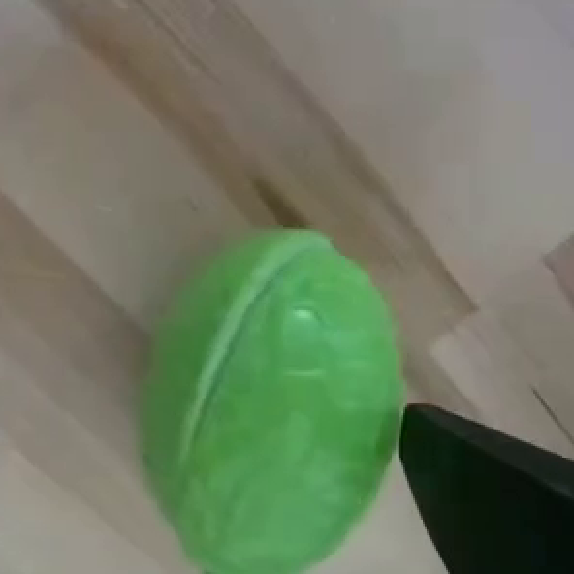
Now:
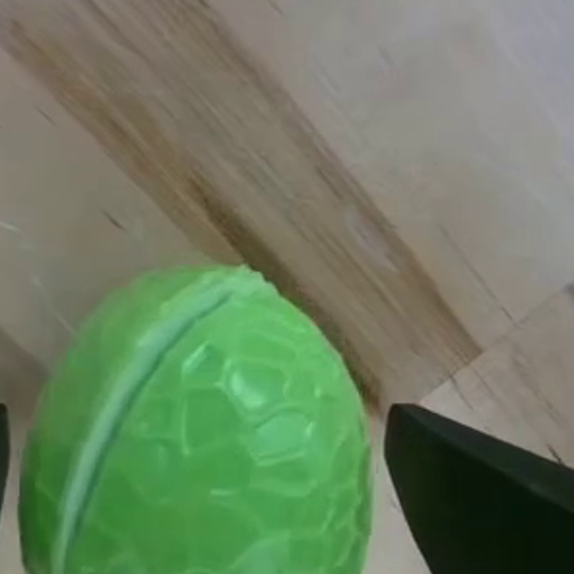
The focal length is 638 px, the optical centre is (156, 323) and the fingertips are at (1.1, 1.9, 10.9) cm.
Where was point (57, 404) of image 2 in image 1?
[173, 339]
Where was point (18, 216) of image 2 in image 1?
[120, 201]
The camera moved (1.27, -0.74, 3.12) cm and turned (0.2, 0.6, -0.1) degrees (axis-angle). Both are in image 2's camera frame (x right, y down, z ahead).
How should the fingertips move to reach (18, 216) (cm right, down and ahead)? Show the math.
In image 1: (120, 201)
Lens distortion: small
Without the rotation = (120, 201) rotated by (-0.2, -0.6, 0.1) degrees = (114, 203)
Disparity in x = 114 − 18 = 96 px
Pixels from centre = 114 − 156 = -42 px
Depth = (focal length × move right − pixels from centre × move ahead) ÷ disparity = (638 × 1.27 − (-42) × 3.12) ÷ 96 = (810.26 − (-131.04)) ÷ 96 = 941.3 ÷ 96 = 9.8 cm
Right of the camera = (x − centre x) × depth ÷ focal length = (18 − 156) × 9.8 ÷ 638 = -2.1 cm
Down from the camera = (y − centre y) × depth ÷ focal length = (216 − 323) × 9.8 ÷ 638 = -1.6 cm
Offset = (right, down, depth) − fingertips = (-2.1, -1.6, 9.8) − (1.1, 1.9, 10.9) = (-3.2, -3.5, -1.1) cm
Would closing now pinch that exact spot? no
